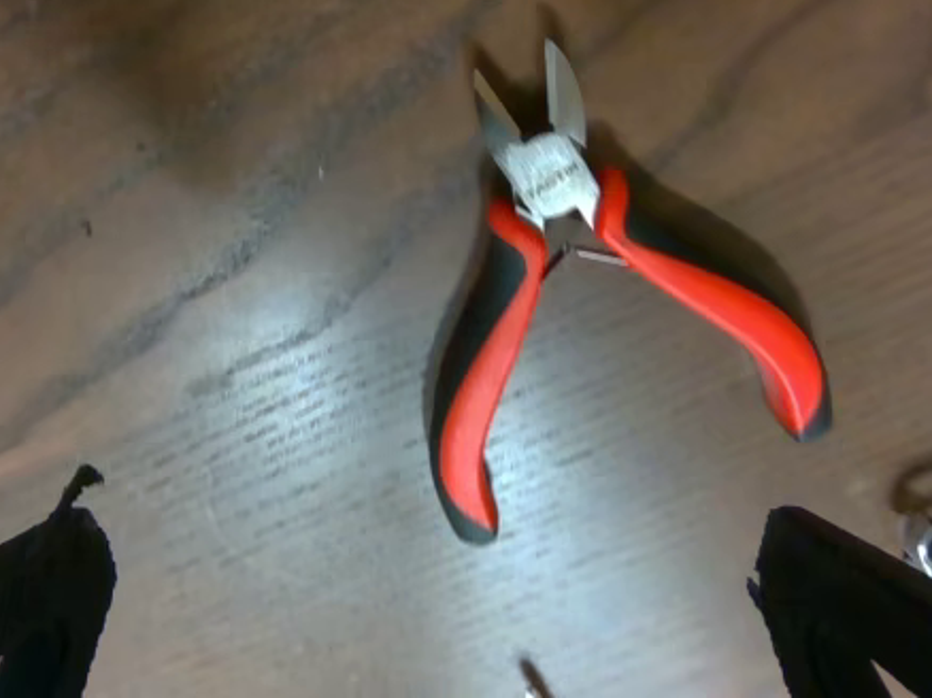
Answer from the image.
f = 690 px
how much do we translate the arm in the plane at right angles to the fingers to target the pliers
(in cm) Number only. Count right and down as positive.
2.3, -4.0
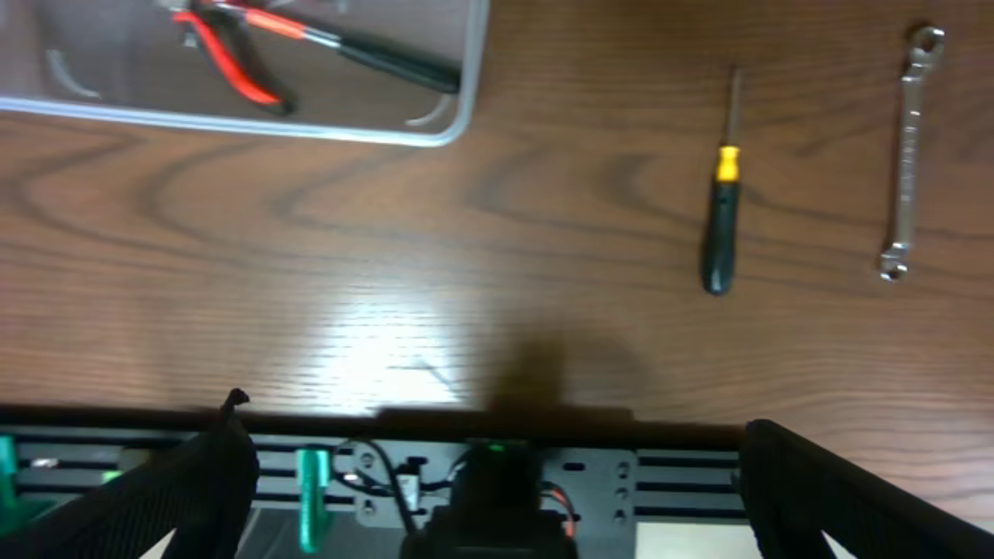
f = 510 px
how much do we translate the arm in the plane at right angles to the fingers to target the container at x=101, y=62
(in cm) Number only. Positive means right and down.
-26.8, -6.3
